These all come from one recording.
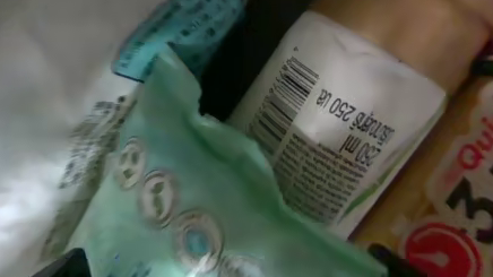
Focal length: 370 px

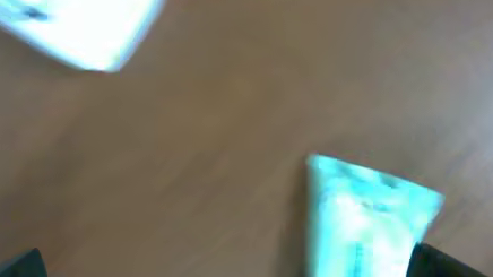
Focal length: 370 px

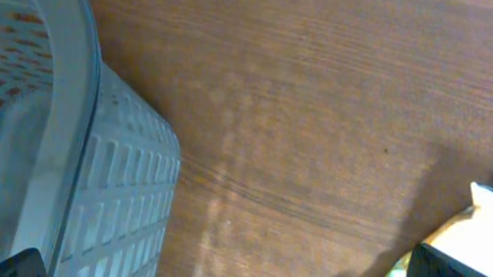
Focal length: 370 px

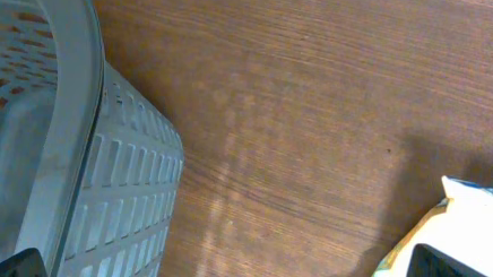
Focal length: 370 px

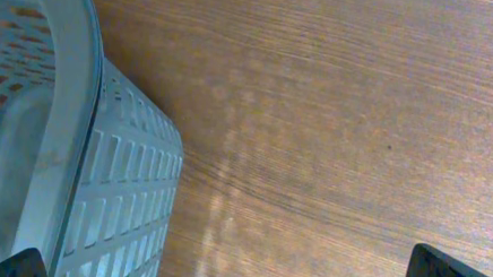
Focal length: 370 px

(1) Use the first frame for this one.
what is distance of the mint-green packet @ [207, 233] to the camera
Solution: 9.0cm
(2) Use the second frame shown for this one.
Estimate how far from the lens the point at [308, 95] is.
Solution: 30.2cm
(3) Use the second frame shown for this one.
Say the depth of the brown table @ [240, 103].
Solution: 30.7cm
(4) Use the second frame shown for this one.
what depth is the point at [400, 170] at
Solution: 29.1cm
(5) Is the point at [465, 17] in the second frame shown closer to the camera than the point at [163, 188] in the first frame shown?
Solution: nope
